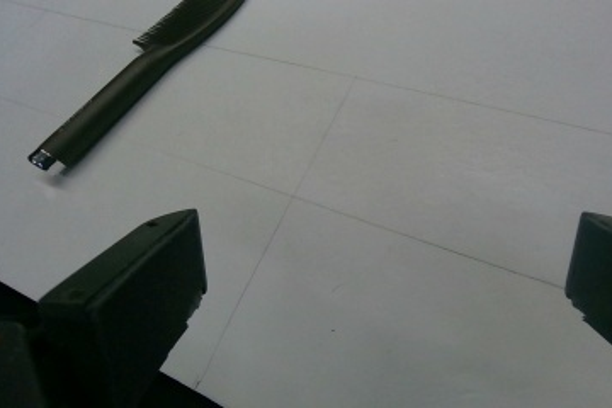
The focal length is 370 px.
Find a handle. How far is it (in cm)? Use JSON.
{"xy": [79, 135], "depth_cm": 23.7}
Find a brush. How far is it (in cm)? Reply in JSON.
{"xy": [184, 29], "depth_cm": 27.8}
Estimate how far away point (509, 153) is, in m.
0.205
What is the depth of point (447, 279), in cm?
18.1
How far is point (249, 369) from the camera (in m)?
0.177
